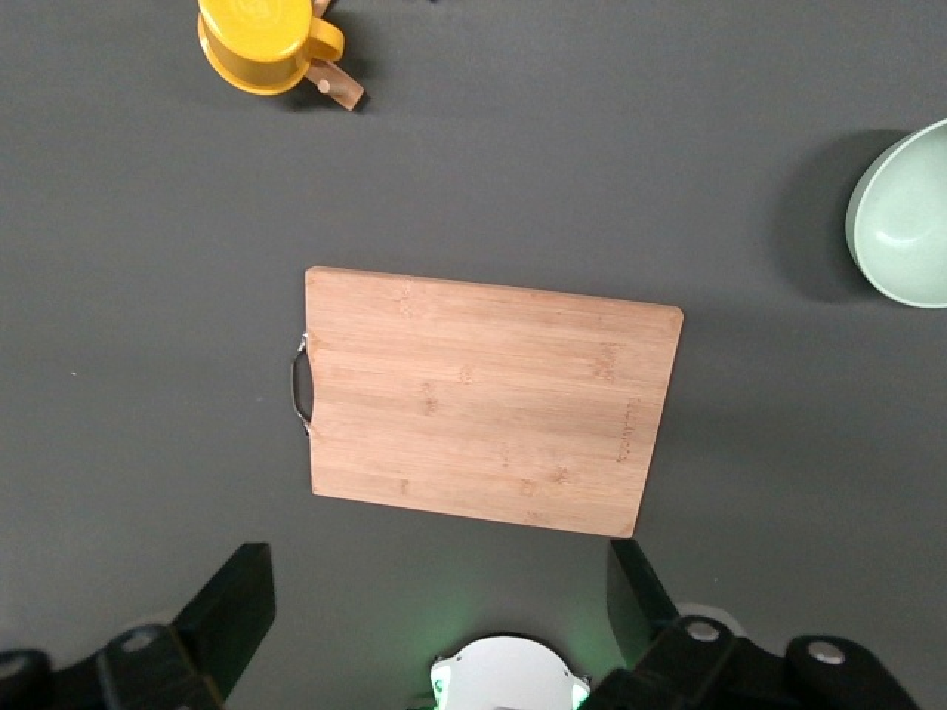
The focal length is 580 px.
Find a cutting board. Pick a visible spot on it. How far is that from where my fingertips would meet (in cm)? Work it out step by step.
Where the fingertips would meet: pixel (441, 578), depth: about 16.4 cm
Cutting board: pixel (487, 401), depth: about 53.3 cm
Forward = object depth - fingertip depth = 53.3 - 16.4 = 36.9 cm
Right of the fingertips: about 1.9 cm
Down from the fingertips: about -2.5 cm
Total distance = sqrt(forward^2 + right^2 + down^2) = sqrt(36.9^2 + 1.9^2 + (-2.5)^2) = 37.0 cm
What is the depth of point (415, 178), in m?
0.478
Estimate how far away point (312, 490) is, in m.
0.603
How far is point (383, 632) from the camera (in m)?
0.666
